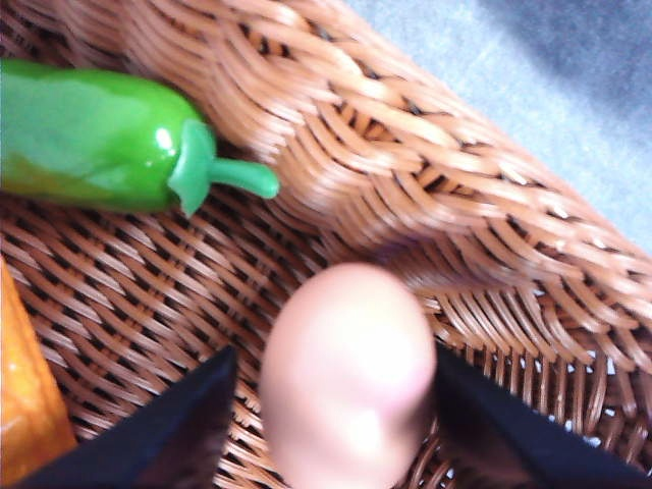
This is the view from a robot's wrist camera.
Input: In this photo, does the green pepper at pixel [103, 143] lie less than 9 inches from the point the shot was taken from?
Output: yes
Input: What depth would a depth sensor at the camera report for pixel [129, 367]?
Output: 5.4 inches
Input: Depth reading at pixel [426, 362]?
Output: 4.2 inches
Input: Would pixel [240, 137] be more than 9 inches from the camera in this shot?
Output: no
